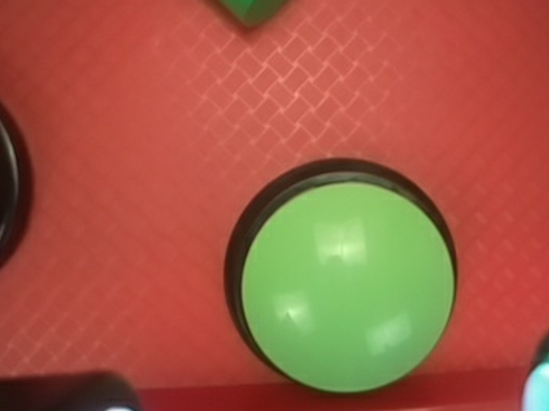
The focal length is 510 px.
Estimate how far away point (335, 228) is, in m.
0.169
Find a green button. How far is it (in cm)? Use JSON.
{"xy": [346, 281], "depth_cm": 17.1}
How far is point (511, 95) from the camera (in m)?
0.210
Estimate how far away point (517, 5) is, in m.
0.208
